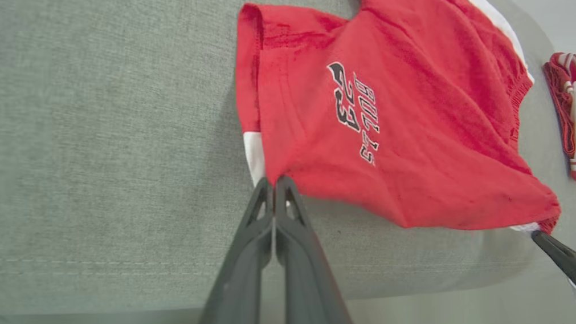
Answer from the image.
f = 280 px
[request] Quick one: depth of the spot at pixel (18, 154)? No need to be exact. Answer in a sentence.
[reply] From the viewpoint of this photo, the spot at pixel (18, 154) is 11 centimeters away.
[request] Quick one: depth of the spot at pixel (322, 143)? No need to be exact. Answer in a sentence.
[reply] From the viewpoint of this photo, the spot at pixel (322, 143) is 15 centimeters away.
[request] Quick one: depth of the spot at pixel (195, 218)? No need to be exact. Answer in a sentence.
[reply] From the viewpoint of this photo, the spot at pixel (195, 218) is 15 centimeters away.
[request] Quick one: depth of the spot at pixel (321, 21)? No need to be exact. Answer in a sentence.
[reply] From the viewpoint of this photo, the spot at pixel (321, 21) is 21 centimeters away.
